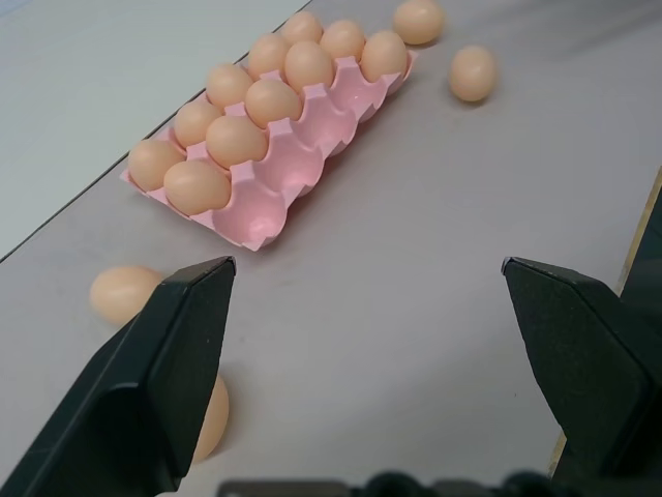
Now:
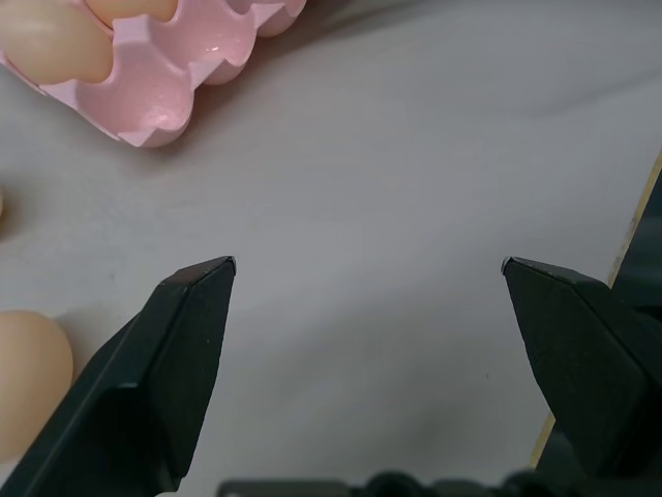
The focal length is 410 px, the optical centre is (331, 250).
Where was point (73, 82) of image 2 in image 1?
[210, 211]
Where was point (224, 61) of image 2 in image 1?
[305, 185]
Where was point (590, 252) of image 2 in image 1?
hidden
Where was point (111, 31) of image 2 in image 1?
[229, 173]
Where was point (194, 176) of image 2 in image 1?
[290, 266]
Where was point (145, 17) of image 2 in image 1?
[250, 161]
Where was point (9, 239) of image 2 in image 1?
hidden
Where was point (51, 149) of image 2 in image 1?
[191, 255]
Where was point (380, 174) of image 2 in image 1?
[423, 252]
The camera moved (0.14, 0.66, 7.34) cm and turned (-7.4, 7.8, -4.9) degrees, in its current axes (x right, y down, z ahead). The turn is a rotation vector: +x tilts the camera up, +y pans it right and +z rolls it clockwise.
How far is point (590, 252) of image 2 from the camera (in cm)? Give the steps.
Match in image 1: hidden, so can't triangulate
Estimated depth: about 18.1 cm
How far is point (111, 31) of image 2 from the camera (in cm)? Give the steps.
Match in image 1: (229, 173)
Lens distortion: small
With the camera's turn undone = (229, 173) rotated by (7.4, -7.8, 4.9) degrees = (172, 100)
Parallax in y = 100 - 31 = 69 px
Pixels from centre = 100 - 250 = -150 px
Depth = (focal length * move down - pixels from centre * move ahead) / parallax = (410 * 0.66 - (-150) * 7.34) / 69 = (270.6 - (-1101)) / 69 = 1371.6 / 69 = 19.9 cm
